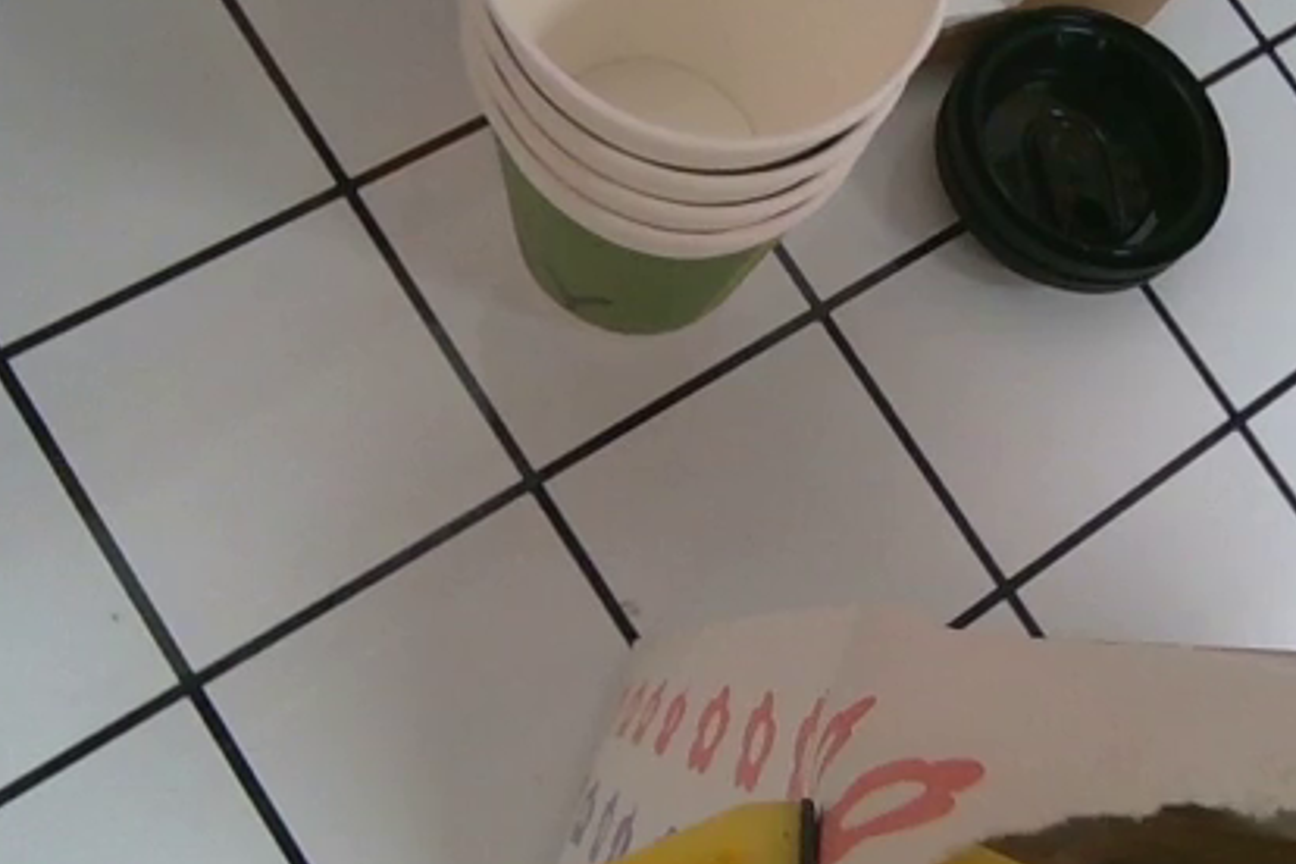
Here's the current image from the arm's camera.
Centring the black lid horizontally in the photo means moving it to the left.
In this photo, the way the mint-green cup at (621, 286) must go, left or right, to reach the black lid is right.
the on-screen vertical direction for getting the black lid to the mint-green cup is down
